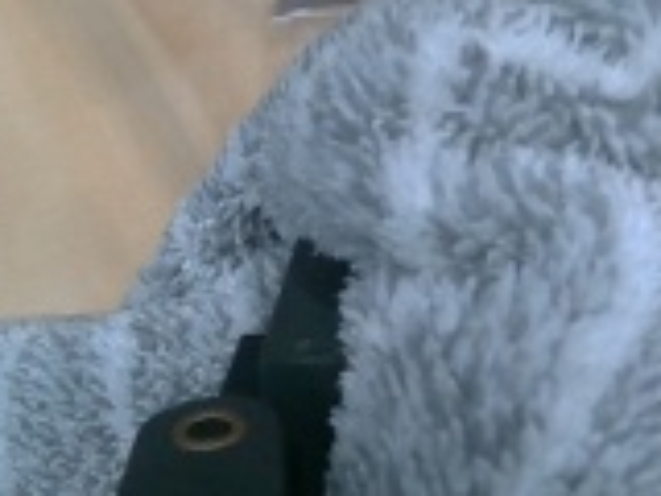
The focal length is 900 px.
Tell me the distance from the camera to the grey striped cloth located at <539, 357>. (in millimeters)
I'd estimate 70 mm.
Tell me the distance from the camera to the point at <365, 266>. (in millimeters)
I'd estimate 87 mm.
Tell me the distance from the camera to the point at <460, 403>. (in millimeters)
I'd estimate 72 mm.
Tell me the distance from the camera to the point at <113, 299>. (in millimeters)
I'd estimate 193 mm.
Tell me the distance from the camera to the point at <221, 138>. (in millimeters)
I'd estimate 205 mm.
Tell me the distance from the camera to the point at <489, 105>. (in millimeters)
I'd estimate 84 mm.
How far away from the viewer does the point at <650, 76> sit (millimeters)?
Estimated at 82 mm.
